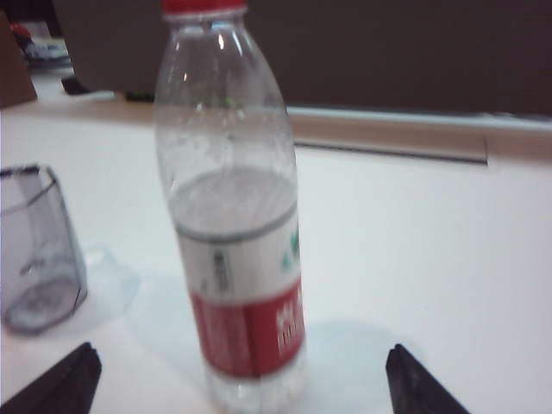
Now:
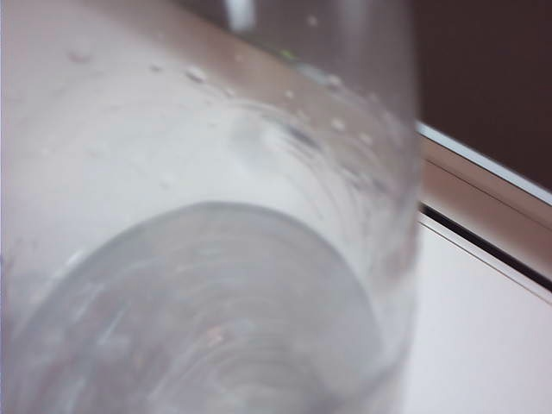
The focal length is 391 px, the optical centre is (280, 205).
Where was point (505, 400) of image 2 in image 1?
[439, 223]
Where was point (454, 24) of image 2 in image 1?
[323, 30]
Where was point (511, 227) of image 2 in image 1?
[425, 142]
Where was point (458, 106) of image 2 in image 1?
[355, 83]
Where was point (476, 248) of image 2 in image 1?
[399, 160]
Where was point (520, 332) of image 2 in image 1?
[443, 190]
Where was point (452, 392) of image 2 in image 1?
[396, 228]
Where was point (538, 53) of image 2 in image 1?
[382, 23]
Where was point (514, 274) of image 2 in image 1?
[432, 164]
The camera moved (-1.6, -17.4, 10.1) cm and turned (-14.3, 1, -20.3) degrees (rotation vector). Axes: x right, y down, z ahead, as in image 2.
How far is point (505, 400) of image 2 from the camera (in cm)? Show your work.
In image 1: (439, 223)
Lens distortion: small
With the camera's turn undone = (439, 223) rotated by (14.3, -1, 20.3) degrees = (433, 180)
Disparity in y = 180 - 400 = -220 px
Pixels from centre = 180 - 205 = -25 px
Depth = (focal length * move down - pixels from centre * move ahead) / disparity = (391 * (-17.4) - (-25) * 10.1) / (-220) = (-6803.4 - (-252.5)) / (-220) = -6550.9 / (-220) = 29.8 cm
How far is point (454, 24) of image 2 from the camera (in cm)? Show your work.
In image 1: (323, 30)
Lens distortion: small
With the camera's turn undone = (323, 30) rotated by (14.3, -1, 20.3) degrees = (408, -71)
Disparity in y = -71 - 24 = -95 px
Pixels from centre = -71 - 205 = -276 px
Depth = (focal length * move down - pixels from centre * move ahead) / disparity = (391 * (-17.4) - (-276) * 10.1) / (-95) = (-6803.4 - (-2787.6)) / (-95) = -4015.8 / (-95) = 42.3 cm
